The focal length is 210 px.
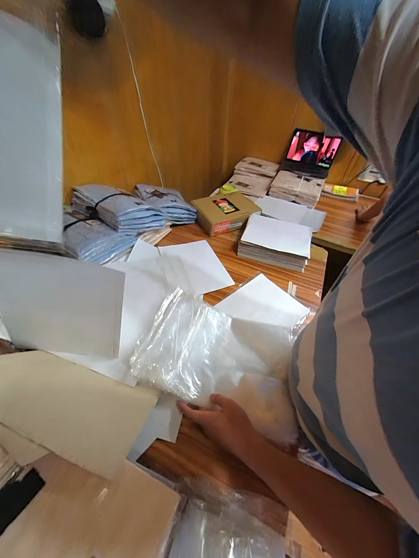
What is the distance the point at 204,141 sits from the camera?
51.74 inches

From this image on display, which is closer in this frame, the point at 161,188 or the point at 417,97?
the point at 417,97

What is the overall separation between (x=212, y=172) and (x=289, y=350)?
1.536m

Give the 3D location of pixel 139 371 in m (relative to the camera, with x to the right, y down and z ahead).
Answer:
(-0.156, 0.205, 0.461)

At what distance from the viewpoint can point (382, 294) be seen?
213mm

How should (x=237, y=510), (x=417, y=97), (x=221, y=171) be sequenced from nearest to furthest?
(x=417, y=97) → (x=237, y=510) → (x=221, y=171)

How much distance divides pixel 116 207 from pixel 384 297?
680 millimetres

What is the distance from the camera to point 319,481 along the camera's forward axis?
1.072 ft

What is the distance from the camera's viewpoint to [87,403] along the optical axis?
1.182ft

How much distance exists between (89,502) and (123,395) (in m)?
0.171

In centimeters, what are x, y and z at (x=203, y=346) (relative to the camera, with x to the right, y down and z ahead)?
(-1.6, 17.7, 54.2)

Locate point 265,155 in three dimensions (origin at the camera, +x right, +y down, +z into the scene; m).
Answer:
(0.391, -0.853, 1.436)

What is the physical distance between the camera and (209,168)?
62.91 inches

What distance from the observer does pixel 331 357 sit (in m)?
0.307

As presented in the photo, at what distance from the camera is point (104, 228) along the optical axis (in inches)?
25.41

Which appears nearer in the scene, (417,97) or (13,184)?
(417,97)

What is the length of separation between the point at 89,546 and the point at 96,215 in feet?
2.317

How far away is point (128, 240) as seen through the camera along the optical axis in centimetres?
69.6

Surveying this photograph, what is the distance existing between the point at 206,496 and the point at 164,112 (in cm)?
138.6

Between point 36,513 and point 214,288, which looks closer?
point 36,513

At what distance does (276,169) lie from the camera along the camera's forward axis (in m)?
1.281

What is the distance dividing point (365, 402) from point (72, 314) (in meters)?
0.493

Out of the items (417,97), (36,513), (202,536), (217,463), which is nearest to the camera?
(417,97)
